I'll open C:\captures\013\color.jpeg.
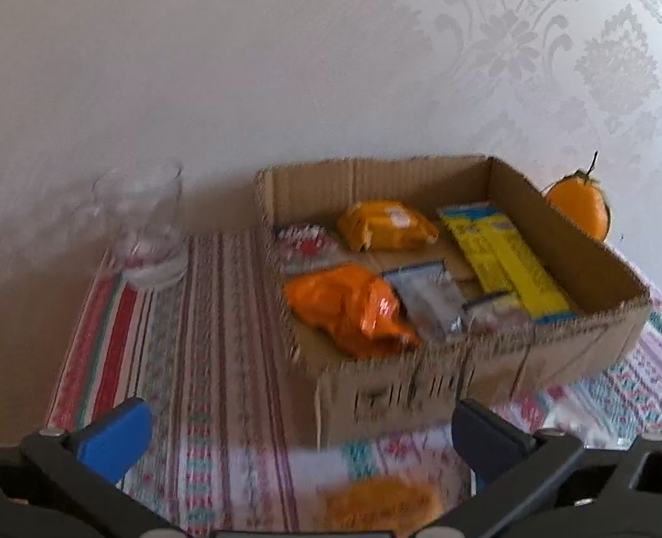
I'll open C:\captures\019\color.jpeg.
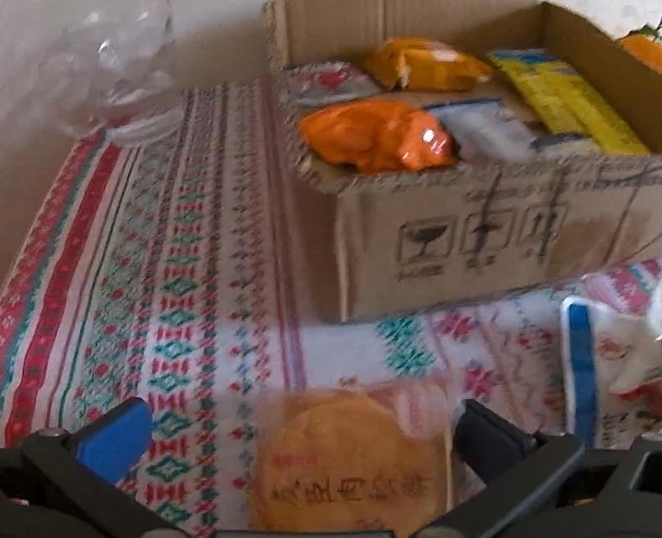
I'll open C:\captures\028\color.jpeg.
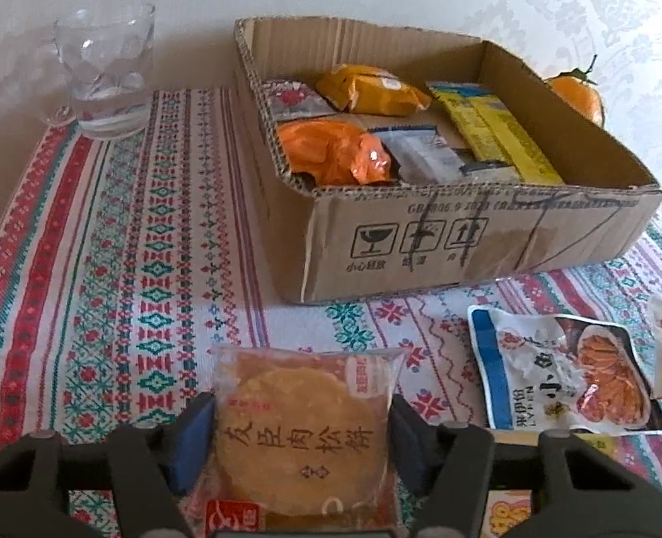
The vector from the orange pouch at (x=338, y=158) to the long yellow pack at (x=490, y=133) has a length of 149 mm.
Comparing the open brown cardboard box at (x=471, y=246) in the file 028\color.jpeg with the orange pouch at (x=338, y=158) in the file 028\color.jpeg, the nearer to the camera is the open brown cardboard box.
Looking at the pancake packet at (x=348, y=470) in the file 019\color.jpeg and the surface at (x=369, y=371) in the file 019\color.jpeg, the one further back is the surface at (x=369, y=371) in the file 019\color.jpeg.
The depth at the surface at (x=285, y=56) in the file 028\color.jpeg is 375 mm.
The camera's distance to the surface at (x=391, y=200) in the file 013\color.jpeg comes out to 463 mm.
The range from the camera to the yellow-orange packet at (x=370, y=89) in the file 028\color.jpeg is 355 mm.
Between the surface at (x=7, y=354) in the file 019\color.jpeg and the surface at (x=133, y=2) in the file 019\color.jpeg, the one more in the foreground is the surface at (x=7, y=354) in the file 019\color.jpeg.
